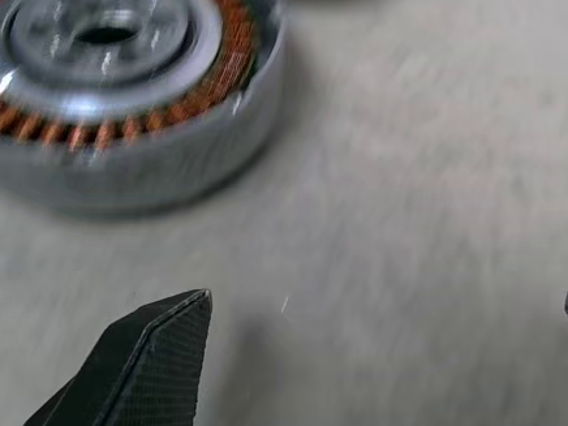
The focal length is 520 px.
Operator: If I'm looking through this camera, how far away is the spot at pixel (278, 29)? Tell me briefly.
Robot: I'd estimate 14.5 centimetres.
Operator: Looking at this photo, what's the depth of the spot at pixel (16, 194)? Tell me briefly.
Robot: Depth: 13.0 centimetres.
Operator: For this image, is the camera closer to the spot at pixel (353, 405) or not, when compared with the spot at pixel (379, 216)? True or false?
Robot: True
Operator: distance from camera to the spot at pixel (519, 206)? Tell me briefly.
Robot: I'd say 14.1 centimetres.
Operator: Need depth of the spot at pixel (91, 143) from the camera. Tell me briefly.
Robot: The depth is 12.1 centimetres.
